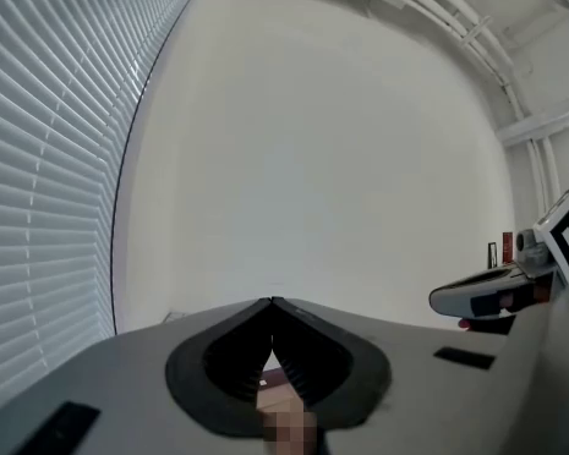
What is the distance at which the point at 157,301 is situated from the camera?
1.444 feet

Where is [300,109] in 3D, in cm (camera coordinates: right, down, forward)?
(7.1, -46.8, 65.2)

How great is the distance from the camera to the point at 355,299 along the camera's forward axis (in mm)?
694

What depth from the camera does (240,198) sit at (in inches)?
23.59

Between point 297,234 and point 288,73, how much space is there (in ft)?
2.235

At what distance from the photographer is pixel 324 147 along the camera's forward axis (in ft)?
2.206

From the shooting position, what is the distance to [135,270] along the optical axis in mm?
327

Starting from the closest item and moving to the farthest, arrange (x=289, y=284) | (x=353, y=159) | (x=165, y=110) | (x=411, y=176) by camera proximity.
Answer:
(x=165, y=110) < (x=289, y=284) < (x=353, y=159) < (x=411, y=176)

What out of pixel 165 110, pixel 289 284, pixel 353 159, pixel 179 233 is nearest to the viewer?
pixel 165 110

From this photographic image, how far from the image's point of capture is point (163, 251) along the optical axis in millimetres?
482

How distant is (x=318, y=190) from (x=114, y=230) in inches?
24.11

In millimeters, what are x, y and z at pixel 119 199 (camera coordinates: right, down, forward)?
(-306, -46, 264)

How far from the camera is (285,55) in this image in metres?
0.642

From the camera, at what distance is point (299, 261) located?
0.644m

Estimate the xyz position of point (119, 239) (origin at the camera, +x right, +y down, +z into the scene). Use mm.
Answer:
(-308, 28, 270)

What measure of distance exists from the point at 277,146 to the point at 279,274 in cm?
45.7

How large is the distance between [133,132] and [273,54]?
0.738 metres

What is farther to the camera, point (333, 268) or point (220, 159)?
point (333, 268)

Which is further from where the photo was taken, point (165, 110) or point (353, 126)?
point (353, 126)

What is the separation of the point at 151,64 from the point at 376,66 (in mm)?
1092

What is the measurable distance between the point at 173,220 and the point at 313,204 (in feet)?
1.606

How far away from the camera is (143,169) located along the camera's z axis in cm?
32.8
